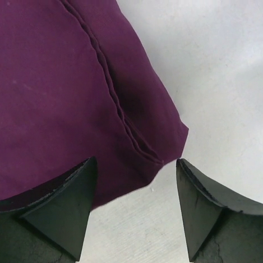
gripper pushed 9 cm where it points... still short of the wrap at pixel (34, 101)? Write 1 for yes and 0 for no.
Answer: 0
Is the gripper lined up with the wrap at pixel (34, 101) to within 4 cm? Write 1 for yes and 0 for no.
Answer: 0
